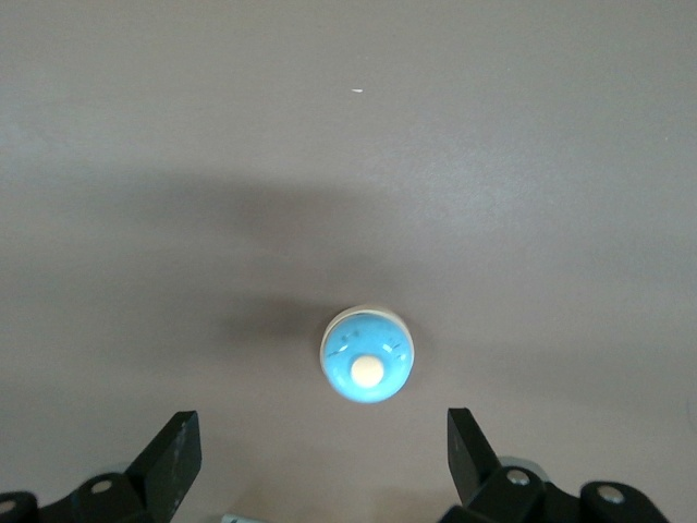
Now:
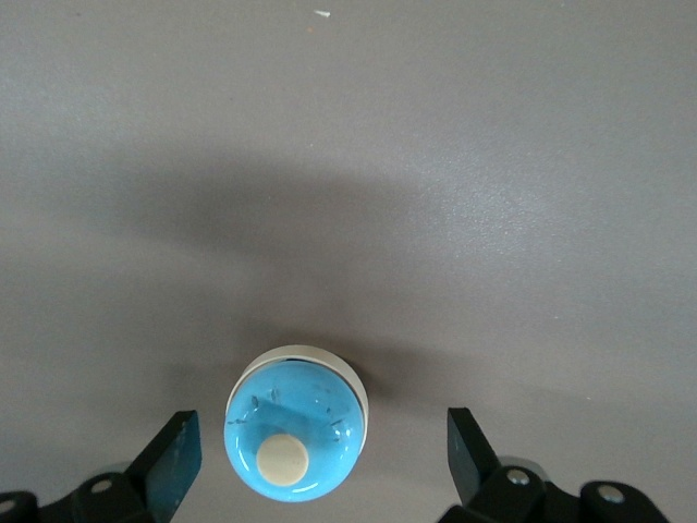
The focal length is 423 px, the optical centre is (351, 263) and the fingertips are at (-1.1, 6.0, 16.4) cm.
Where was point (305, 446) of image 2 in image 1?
[380, 360]
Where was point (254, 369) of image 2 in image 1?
[337, 322]
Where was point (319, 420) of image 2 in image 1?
[386, 345]
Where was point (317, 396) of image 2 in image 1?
[382, 331]
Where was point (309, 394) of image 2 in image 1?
[377, 331]
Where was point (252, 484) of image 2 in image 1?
[344, 390]
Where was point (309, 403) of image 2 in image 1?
[378, 336]
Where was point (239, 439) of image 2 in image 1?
[336, 363]
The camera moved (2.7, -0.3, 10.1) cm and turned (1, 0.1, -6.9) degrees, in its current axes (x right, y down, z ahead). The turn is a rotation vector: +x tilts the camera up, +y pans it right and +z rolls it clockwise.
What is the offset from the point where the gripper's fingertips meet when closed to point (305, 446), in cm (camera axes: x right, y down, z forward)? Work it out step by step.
Match in image 1: (380, 360)
Lens distortion: small
Corrected for the turn = (380, 360) rotated by (-1, -0.1, 6.9) degrees = (367, 371)
Shift in y = 371 - 446 = -75 px
Pixels from centre = 371 - 263 = 108 px
Depth = (focal length * move down - pixels from centre * move ahead) / shift = (423 * (-0.3) - 108 * 10.1) / (-75) = (-126.9 - 1090.8) / (-75) = -1217.7 / (-75) = 16.2 cm
Right of the camera = (x - centre x) * depth / focal length = (305 - 351) * 16.2 / 423 = -1.8 cm
Down from the camera = (y - centre y) * depth / focal length = (446 - 263) * 16.2 / 423 = 7.0 cm
From the fingertips = (right, down, depth) - fingertips = (-1.8, 7.0, 16.2) - (-1.1, 6.0, 16.4) = (-0.7, 1.0, -0.2) cm
Would closing now pinch that exact spot? maybe
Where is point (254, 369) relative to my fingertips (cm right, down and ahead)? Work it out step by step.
Match in image 1: (337, 322)
Lens distortion: small
Corrected for the turn = (337, 322) rotated by (-1, -0.1, 6.9) degrees = (329, 327)
Shift in x = 329 - 254 = 75 px
Pixels from centre = 329 - 351 = -22 px
Depth = (focal length * move right - pixels from centre * move ahead) / shift = (423 * 2.7 - (-22) * 10.1) / 75 = (1142.1 - (-222.2)) / 75 = 1364.3 / 75 = 18.2 cm
Right of the camera = (x - centre x) * depth / focal length = (254 - 351) * 18.2 / 423 = -4.2 cm
Down from the camera = (y - centre y) * depth / focal length = (369 - 263) * 18.2 / 423 = 4.6 cm
From the fingertips = (right, down, depth) - fingertips = (-4.2, 4.6, 18.2) - (-1.1, 6.0, 16.4) = (-3.1, -1.4, 1.8) cm
Would closing now pinch that exact spot? no
